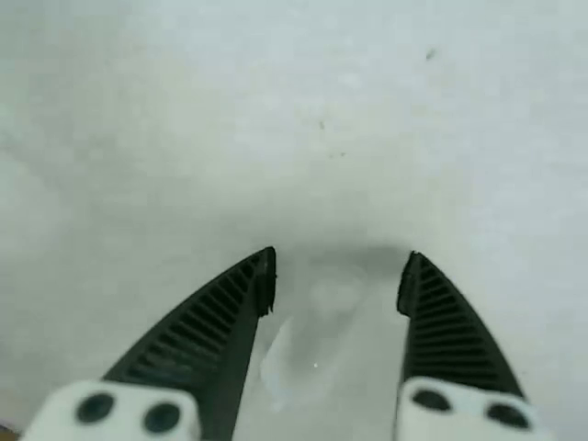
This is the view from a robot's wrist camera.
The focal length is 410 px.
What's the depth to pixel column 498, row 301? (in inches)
5.5 inches
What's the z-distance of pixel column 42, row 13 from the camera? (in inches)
4.2 inches
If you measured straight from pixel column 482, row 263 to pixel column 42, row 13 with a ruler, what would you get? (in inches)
5.7 inches
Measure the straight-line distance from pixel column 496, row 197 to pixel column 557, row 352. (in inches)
2.7 inches
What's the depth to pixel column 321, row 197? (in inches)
4.9 inches
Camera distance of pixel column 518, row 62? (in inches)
4.2 inches
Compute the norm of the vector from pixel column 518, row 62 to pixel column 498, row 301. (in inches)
3.0 inches
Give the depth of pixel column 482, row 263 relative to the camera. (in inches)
5.2 inches
